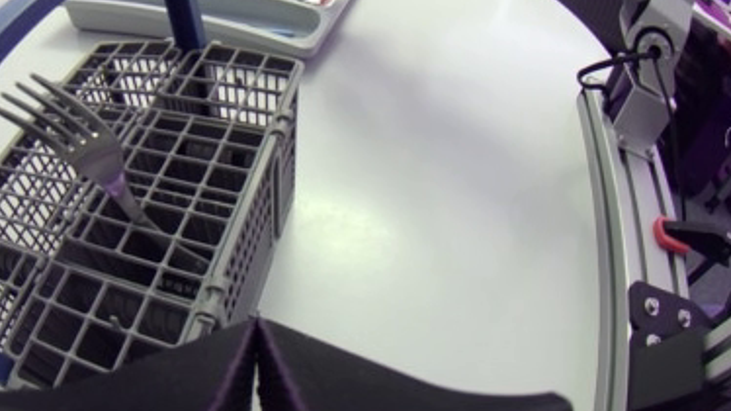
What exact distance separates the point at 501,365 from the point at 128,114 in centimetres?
28.3

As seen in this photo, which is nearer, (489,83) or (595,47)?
(489,83)

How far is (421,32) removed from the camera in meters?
0.53

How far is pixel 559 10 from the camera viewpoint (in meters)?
0.67

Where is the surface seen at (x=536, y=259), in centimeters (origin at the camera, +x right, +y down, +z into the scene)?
(14.2, 4.2, 34.3)

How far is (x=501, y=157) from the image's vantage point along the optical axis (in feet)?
1.34

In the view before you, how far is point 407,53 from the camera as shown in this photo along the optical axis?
19.36 inches

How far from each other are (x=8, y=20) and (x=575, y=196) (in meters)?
0.43

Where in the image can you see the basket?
(135, 235)

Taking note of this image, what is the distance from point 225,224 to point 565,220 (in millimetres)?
311

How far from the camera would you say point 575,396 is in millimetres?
276

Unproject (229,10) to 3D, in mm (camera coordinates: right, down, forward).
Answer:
(-154, -238, 481)

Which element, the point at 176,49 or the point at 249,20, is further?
the point at 249,20

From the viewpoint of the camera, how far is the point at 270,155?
0.21m

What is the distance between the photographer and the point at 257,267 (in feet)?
0.79

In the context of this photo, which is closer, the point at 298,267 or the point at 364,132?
the point at 298,267

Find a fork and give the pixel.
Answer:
[83, 132]

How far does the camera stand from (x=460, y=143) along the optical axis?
41.0cm

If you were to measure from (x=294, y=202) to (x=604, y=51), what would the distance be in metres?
0.57
